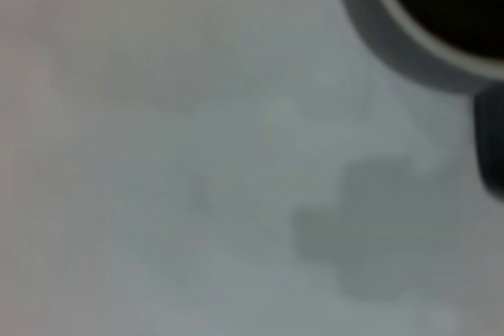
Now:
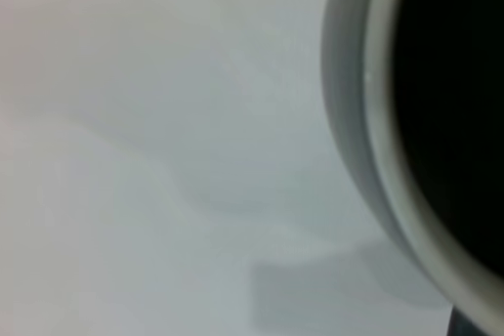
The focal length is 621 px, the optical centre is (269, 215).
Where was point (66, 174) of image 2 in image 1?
[163, 49]
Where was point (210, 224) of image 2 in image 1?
[272, 73]
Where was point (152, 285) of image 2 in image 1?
[233, 128]
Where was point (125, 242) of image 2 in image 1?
[210, 96]
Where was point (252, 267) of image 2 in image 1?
[306, 103]
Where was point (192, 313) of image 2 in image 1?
[264, 147]
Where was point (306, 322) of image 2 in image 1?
[351, 141]
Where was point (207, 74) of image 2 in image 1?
out of view
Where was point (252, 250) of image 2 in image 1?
[305, 89]
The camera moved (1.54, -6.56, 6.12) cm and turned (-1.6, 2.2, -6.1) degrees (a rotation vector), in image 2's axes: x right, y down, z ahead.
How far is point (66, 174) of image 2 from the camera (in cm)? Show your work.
Match in image 1: (163, 49)
Lens distortion: small
With the camera's turn undone = (163, 49) rotated by (1.6, -2.2, 6.1) degrees = (157, 17)
Parallax in y = 17 - 174 = -157 px
Pixels from centre = 17 - 215 = -198 px
Depth = (focal length · move down - pixels from centre · move ahead) / parallax = (621 · (-6.56) - (-198) · 6.12) / (-157) = (-4073.76 - (-1211.76)) / (-157) = -2862 / (-157) = 18.2 cm
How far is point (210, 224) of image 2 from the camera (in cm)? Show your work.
Match in image 1: (272, 73)
Lens distortion: small
With the camera's turn undone = (272, 73) rotated by (1.6, -2.2, 6.1) degrees = (264, 55)
Parallax in y = 55 - 224 = -169 px
Pixels from centre = 55 - 215 = -160 px
Depth = (focal length · move down - pixels from centre · move ahead) / parallax = (621 · (-6.56) - (-160) · 6.12) / (-169) = (-4073.76 - (-979.2)) / (-169) = -3094.56 / (-169) = 18.3 cm
